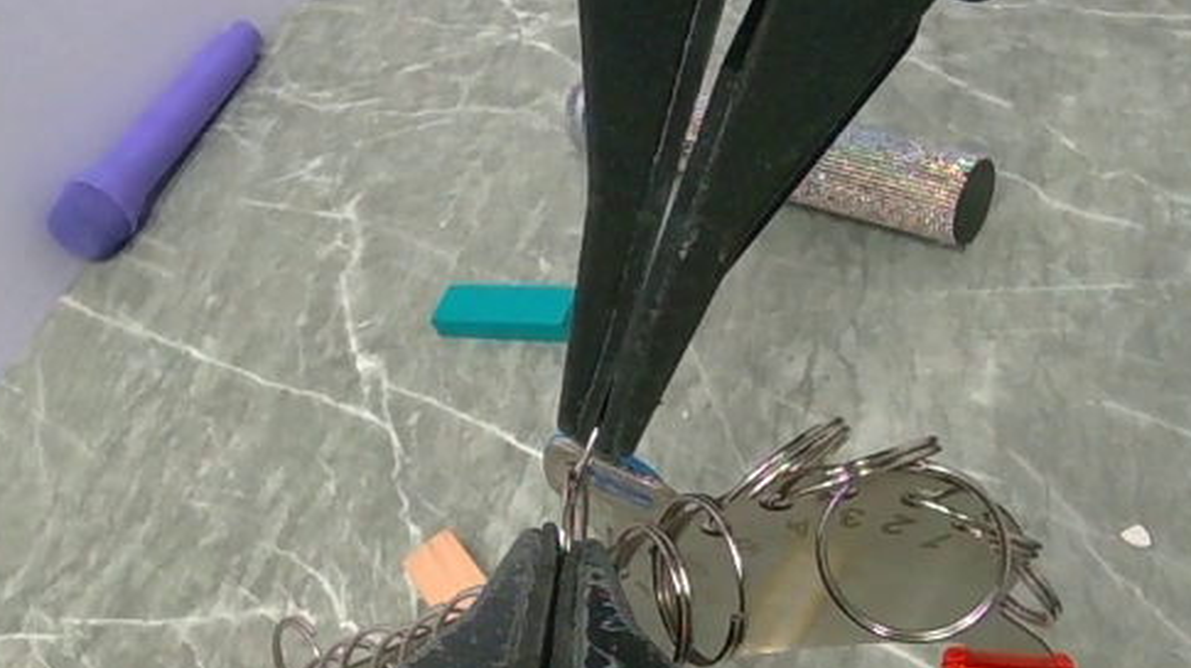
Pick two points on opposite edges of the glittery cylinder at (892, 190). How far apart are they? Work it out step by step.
True size ≈ 3.9 cm
Opposite edges: (883, 226), (907, 138)
Size in pixels = √((907 - 883)² + (226 - 138)²) = 91 px
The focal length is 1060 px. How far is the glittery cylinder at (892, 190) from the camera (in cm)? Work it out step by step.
Depth = focal length · true size / size in pixels = 1060 · 3.9 / 91 = 45.4 cm
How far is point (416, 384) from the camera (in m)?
0.525
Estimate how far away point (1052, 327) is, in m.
0.425
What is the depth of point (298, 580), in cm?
47.2
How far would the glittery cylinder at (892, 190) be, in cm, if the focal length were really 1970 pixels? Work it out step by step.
Depth = focal length · true size / size in pixels = 1970 · 3.9 / 91 = 84.4 cm
